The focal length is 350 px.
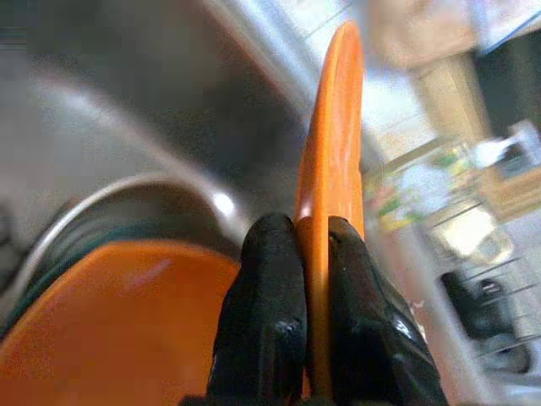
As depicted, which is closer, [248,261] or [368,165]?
[248,261]

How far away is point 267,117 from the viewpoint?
336mm

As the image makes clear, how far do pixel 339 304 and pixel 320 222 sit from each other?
2.0 centimetres

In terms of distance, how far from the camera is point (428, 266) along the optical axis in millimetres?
450

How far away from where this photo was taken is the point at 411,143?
49.8 cm

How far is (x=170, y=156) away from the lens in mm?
327

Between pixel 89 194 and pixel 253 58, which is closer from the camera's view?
pixel 89 194

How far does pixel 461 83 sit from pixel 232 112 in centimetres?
32.1

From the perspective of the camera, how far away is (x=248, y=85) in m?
0.314

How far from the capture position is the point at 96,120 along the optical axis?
27.8 centimetres

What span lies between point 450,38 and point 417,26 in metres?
0.043

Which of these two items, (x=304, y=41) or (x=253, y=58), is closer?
(x=253, y=58)

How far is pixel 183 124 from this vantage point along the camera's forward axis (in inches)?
12.73

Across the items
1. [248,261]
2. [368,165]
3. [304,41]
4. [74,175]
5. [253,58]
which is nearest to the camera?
[248,261]

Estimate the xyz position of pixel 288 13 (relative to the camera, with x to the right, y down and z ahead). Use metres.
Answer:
(0.016, -0.197, 0.354)

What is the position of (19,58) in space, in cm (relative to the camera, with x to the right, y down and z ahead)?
(-17.0, -9.7, 22.8)

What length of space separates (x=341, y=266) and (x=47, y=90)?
273 mm

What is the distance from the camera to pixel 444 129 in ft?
1.626

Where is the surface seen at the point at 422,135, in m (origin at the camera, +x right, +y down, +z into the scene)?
(0.217, -0.097, 0.494)

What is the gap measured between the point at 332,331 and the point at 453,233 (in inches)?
20.13

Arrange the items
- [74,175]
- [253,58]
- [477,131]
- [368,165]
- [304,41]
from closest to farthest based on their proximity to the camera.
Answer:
[74,175] → [253,58] → [304,41] → [368,165] → [477,131]

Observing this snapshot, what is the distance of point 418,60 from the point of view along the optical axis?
15.41 inches

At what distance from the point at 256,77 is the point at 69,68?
0.149 m
